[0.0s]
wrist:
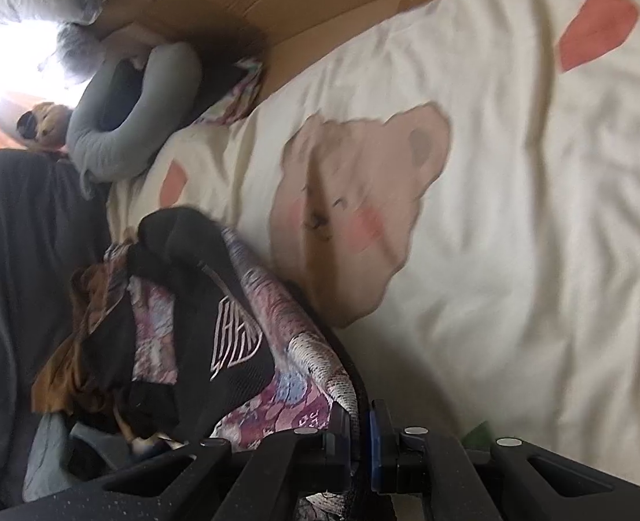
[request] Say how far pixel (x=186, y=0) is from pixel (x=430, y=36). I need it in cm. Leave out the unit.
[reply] 45.2
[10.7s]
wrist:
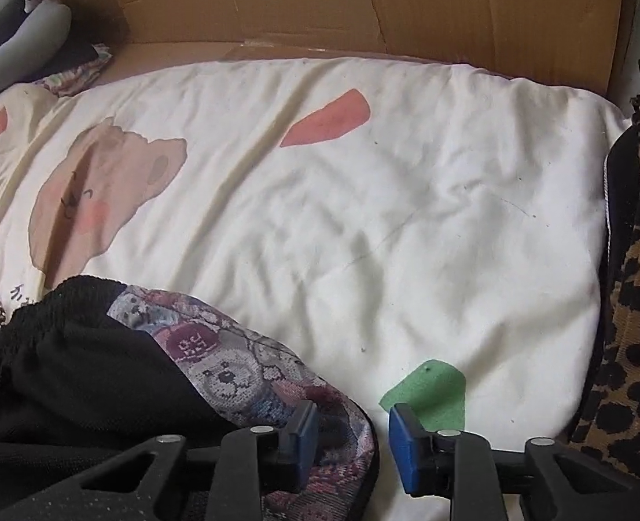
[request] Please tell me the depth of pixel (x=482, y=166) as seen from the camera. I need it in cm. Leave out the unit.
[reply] 27.1
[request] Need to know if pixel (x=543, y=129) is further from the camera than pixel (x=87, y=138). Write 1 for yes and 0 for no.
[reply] 0
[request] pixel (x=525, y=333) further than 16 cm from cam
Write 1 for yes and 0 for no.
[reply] 1
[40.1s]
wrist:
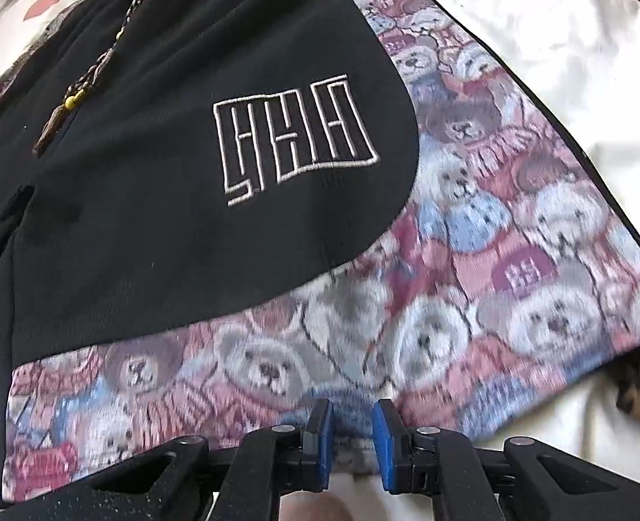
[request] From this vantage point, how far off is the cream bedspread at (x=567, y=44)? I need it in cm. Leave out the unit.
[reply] 23.6
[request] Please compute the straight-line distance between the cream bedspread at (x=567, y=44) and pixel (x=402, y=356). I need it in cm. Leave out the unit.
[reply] 24.7
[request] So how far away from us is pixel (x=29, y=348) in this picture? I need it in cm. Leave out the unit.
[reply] 19.2
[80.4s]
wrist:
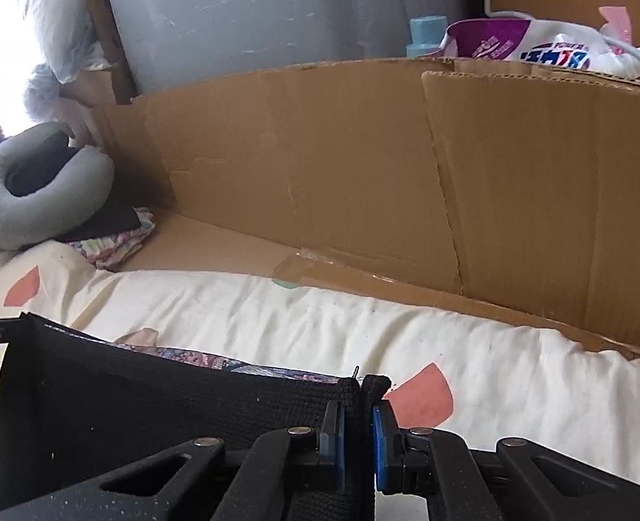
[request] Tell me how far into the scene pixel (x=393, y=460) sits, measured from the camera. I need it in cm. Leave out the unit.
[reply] 9.0
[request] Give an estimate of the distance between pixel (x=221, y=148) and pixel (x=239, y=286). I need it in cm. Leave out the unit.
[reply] 19.3
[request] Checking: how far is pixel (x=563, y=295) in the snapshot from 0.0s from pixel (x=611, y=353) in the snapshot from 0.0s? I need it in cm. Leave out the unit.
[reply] 4.0
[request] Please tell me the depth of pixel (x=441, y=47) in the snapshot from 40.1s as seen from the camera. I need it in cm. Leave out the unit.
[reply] 25.0
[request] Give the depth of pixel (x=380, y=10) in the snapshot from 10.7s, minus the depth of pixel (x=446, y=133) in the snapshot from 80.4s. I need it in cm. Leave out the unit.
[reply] 8.3
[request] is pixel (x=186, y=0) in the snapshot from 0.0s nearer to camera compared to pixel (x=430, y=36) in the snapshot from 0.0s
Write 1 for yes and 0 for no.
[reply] 0
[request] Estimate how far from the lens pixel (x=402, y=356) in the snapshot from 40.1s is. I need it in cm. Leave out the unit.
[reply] 16.2
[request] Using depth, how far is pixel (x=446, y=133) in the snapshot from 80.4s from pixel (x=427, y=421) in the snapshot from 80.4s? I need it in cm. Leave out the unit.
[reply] 20.5
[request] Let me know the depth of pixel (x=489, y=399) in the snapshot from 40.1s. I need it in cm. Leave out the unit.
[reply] 14.1
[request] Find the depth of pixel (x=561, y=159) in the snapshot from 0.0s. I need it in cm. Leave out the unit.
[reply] 21.0
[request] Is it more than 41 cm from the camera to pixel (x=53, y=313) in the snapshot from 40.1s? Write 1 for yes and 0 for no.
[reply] 0
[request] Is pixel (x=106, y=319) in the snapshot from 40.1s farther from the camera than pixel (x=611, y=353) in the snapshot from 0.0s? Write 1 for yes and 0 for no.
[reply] 1
